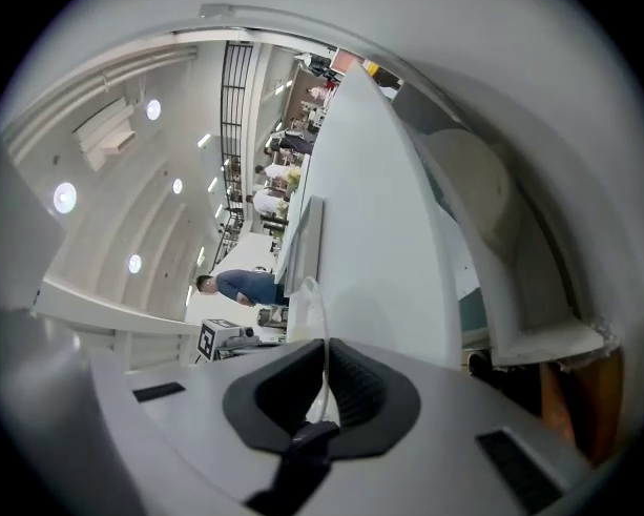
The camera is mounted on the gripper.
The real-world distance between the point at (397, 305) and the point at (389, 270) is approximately 1.3 inches.
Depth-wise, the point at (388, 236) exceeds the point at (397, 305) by 1.2 inches.
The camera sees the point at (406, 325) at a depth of 4.0 inches.
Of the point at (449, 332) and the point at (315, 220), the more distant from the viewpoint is the point at (315, 220).
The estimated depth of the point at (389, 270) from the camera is 5.3 inches.
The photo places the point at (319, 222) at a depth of 14.0 inches.
